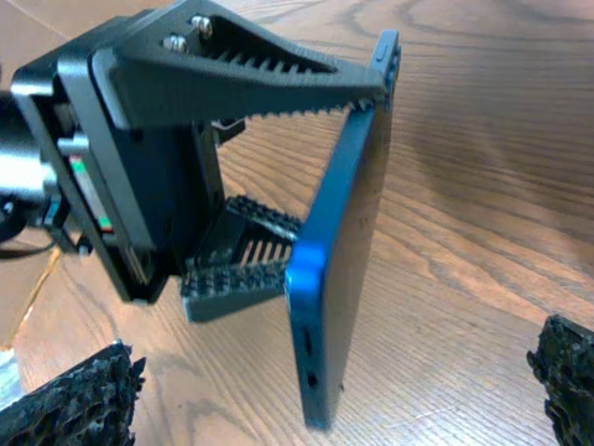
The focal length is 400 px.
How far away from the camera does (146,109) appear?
109mm

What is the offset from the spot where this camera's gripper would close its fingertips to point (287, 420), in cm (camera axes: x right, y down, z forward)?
(-1.2, 12.4, 22.7)

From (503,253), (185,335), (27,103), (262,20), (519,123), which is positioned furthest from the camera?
(262,20)

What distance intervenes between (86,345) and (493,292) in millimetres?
585

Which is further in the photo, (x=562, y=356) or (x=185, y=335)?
(x=185, y=335)

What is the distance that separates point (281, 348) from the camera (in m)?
0.355

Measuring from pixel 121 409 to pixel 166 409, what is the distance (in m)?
0.382

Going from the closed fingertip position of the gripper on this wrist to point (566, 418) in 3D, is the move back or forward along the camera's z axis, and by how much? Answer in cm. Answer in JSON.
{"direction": "back", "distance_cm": 2.3}

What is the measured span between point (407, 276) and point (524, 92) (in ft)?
0.535

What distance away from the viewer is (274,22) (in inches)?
23.63

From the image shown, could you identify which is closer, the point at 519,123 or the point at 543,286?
the point at 543,286

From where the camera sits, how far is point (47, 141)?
11.7cm

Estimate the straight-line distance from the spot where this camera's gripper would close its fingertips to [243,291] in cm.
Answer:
7.6

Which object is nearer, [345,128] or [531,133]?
[345,128]

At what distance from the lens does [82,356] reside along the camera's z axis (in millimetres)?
608

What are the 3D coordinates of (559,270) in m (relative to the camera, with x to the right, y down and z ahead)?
(0.158, 0.029, 0.230)

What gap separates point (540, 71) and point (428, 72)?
9.7 cm

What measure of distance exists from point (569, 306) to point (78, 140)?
25.2 centimetres

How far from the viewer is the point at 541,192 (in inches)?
9.97

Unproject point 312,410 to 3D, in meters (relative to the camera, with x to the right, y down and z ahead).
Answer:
(0.004, 0.051, 0.108)

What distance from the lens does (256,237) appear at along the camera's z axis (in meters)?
0.196

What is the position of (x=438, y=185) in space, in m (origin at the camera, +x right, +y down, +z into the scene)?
(0.111, -0.030, 0.308)

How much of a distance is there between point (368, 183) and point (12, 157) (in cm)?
11.9

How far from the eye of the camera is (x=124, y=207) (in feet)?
0.425

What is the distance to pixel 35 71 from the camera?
4.33 inches

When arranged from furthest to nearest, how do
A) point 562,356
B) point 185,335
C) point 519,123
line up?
1. point 185,335
2. point 519,123
3. point 562,356

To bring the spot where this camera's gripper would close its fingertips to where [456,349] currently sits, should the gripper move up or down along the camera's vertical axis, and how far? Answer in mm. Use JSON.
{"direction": "down", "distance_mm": 48}
